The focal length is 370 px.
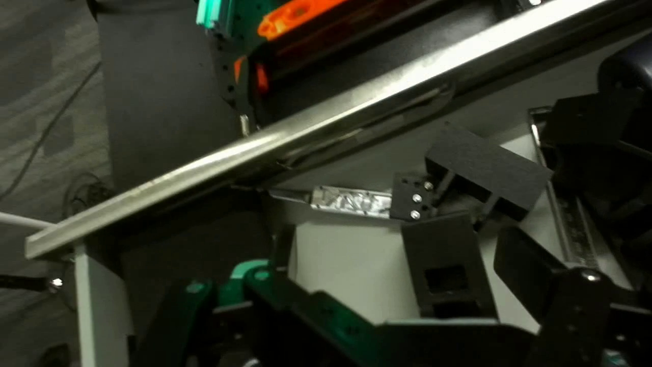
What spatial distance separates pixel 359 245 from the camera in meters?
0.296

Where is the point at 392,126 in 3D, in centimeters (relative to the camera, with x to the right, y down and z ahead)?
(4.9, -4.5, 28.6)

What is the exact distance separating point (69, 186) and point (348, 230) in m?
1.772

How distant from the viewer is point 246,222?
0.300 m

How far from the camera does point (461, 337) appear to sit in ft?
0.298

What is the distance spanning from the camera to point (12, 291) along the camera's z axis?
1503mm

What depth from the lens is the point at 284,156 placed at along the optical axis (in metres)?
0.282

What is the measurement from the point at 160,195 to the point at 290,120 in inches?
4.28

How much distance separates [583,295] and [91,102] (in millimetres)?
2072

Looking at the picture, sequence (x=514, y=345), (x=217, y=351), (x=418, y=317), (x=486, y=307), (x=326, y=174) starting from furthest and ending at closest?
(x=326, y=174) > (x=418, y=317) > (x=486, y=307) > (x=217, y=351) > (x=514, y=345)

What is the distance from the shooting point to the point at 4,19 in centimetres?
214.7

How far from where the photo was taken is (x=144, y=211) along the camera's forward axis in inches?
11.14

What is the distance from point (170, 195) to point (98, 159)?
5.378 feet

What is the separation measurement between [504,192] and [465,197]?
0.111 ft

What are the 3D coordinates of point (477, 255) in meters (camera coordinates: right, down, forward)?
(0.091, 0.043, 0.228)

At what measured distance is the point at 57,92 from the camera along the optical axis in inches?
72.82

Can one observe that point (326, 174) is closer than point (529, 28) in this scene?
No

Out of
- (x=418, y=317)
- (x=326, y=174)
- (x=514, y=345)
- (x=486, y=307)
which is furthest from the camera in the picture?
(x=326, y=174)

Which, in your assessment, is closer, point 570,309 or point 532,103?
point 570,309

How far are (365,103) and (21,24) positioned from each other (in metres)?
2.667

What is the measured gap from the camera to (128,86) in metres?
0.421

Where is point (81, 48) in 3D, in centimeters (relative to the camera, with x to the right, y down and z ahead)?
(-124.2, -69.0, 188.4)
